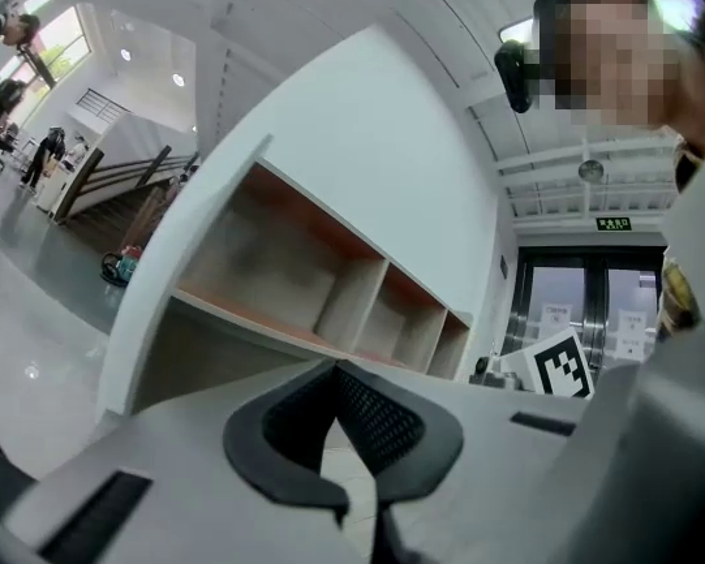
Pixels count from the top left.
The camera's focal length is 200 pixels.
(1) Does the surface at 374,348 or the surface at 463,292 sit farther from the camera?
Solution: In this photo, of the surface at 374,348 and the surface at 463,292, the more distant one is the surface at 463,292.
(2) Estimate how far from the lens the surface at 263,313 is.
Solution: The image puts the surface at 263,313 at a depth of 38.5 cm.
(3) What is the true 3D distance from the surface at 463,292 to the surface at 374,348?
Solution: Straight-line distance, the surface at 463,292 to the surface at 374,348: 64.4 cm.
(4) Give the depth of the surface at 213,378 relative to the camera.
Solution: The surface at 213,378 appears at a camera distance of 32.8 cm.
(5) which is deeper the surface at 425,293 or the surface at 511,263
Solution: Of the surface at 425,293 and the surface at 511,263, the more distant from the viewpoint is the surface at 511,263.
(6) How much distance separates the camera from the surface at 390,190?
Solution: The surface at 390,190 sits 57.4 cm from the camera.
